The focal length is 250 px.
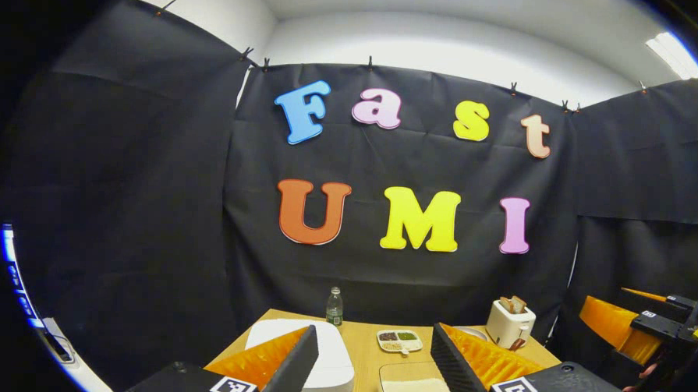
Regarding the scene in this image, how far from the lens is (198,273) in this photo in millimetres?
856

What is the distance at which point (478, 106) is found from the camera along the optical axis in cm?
105.0

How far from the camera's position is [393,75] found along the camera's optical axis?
3.630ft

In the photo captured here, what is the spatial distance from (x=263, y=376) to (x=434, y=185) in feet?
3.501

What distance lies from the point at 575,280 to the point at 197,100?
1.951m

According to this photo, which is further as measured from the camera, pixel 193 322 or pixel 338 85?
pixel 338 85

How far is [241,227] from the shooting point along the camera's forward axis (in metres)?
1.047

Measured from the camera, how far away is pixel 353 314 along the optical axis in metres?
0.991

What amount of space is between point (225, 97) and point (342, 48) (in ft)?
2.299

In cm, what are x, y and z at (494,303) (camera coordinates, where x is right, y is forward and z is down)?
(55.0, 75.2, 46.4)

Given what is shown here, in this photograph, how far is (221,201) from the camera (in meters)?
1.017

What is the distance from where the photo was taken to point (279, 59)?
3.893 feet

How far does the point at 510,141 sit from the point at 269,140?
1.156m

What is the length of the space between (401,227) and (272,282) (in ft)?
2.114

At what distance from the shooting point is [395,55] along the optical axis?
3.807ft

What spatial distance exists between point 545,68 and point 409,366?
196.6 cm

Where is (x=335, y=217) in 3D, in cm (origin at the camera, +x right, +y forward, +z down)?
(-5.8, 106.8, 10.6)

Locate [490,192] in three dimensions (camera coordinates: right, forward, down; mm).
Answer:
(641, 1002, -30)

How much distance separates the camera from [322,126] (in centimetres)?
112.1

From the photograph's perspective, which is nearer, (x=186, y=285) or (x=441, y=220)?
(x=186, y=285)

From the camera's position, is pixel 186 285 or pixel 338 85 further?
pixel 338 85
